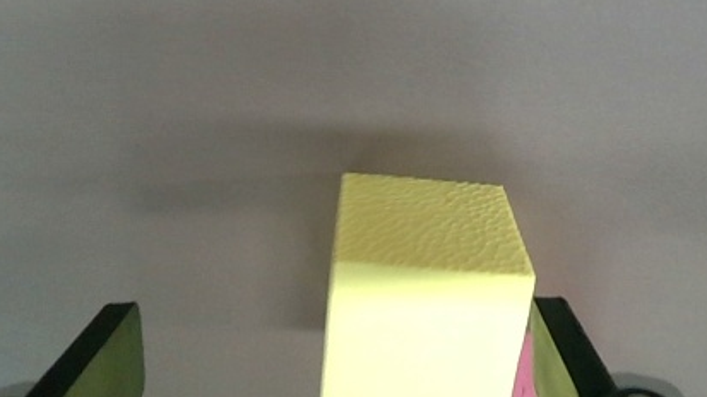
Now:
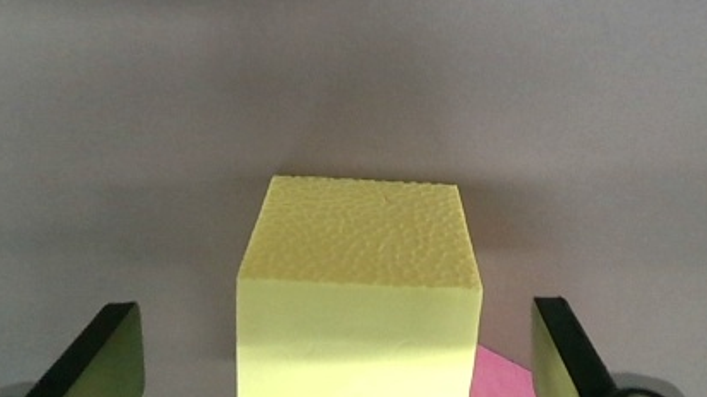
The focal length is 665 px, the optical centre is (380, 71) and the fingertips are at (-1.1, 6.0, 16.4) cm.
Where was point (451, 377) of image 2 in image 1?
[506, 346]
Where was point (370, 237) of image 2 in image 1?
[437, 229]
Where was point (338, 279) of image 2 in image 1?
[416, 265]
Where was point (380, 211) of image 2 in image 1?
[441, 207]
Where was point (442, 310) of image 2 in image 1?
[503, 293]
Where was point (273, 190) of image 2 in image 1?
[347, 186]
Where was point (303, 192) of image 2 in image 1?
[373, 188]
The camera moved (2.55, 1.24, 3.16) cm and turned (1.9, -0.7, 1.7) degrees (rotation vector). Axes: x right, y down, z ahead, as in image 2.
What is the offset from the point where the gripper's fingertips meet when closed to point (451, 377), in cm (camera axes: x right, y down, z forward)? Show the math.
In image 1: (506, 346)
Lens distortion: small
With the camera's turn undone = (506, 346) rotated by (-1.9, 0.7, -1.7) degrees = (525, 369)
Shift in x = 525 - 451 = 74 px
Pixels from centre = 525 - 380 = 145 px
Depth = (focal length * move right - pixels from centre * move ahead) / shift = (665 * 2.55 - 145 * 3.16) / 74 = (1695.75 - 458.2) / 74 = 1237.55 / 74 = 16.7 cm
Right of the camera = (x - centre x) * depth / focal length = (451 - 380) * 16.7 / 665 = 1.8 cm
Down from the camera = (y - centre y) * depth / focal length = (377 - 71) * 16.7 / 665 = 7.7 cm
Offset = (right, down, depth) - fingertips = (1.8, 7.7, 16.7) - (-1.1, 6.0, 16.4) = (2.9, 1.7, 0.3) cm
Would the fingertips close on that exact spot? no
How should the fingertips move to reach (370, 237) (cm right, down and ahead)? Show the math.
In image 1: (437, 229)
Lens distortion: small
With the camera's turn undone = (437, 229) rotated by (-1.9, 0.7, -1.7) degrees = (451, 251)
Shift in x = 451 - 370 = 81 px
Pixels from centre = 451 - 380 = 71 px
Depth = (focal length * move right - pixels from centre * move ahead) / shift = (665 * 2.55 - 71 * 3.16) / 81 = (1695.75 - 224.36) / 81 = 1471.39 / 81 = 18.2 cm
Right of the camera = (x - centre x) * depth / focal length = (370 - 380) * 18.2 / 665 = -0.3 cm
Down from the camera = (y - centre y) * depth / focal length = (237 - 71) * 18.2 / 665 = 4.5 cm
Offset = (right, down, depth) - fingertips = (-0.3, 4.5, 18.2) - (-1.1, 6.0, 16.4) = (0.8, -1.5, 1.8) cm
Would the fingertips close on that exact spot? no
